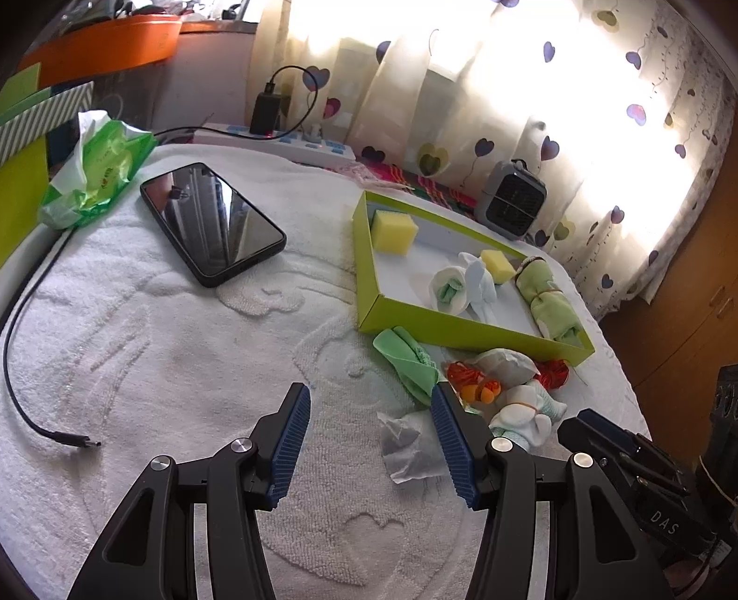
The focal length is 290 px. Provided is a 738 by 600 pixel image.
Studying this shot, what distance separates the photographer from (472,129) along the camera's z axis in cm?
46.0

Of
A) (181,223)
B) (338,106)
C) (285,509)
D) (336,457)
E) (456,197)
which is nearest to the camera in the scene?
(285,509)

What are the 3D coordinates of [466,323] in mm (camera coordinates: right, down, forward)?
(66, 15, 187)

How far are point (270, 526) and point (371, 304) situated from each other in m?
0.134

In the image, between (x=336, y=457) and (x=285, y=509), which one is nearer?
(x=285, y=509)

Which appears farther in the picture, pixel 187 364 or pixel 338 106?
pixel 338 106

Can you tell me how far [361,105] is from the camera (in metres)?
0.418

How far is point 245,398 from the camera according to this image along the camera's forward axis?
0.134m

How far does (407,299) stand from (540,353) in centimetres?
13.9

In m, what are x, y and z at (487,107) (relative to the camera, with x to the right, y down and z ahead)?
(0.222, -0.366, 0.424)

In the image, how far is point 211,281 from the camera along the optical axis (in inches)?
6.61

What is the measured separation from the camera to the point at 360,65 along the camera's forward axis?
14.77 inches

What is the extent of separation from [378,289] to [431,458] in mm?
102

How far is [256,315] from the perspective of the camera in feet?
0.563

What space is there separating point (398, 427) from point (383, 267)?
140 mm

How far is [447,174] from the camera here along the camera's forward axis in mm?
543

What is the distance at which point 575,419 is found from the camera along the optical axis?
12.9cm

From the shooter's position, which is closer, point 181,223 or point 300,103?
point 181,223

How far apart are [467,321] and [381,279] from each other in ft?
0.261

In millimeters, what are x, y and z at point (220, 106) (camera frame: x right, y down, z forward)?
(-260, -346, 375)

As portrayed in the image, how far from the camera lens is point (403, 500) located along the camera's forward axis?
12.4cm

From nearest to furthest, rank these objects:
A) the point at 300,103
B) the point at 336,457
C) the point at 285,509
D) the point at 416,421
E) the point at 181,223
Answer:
the point at 285,509, the point at 336,457, the point at 416,421, the point at 181,223, the point at 300,103

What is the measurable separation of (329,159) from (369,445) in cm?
38.7
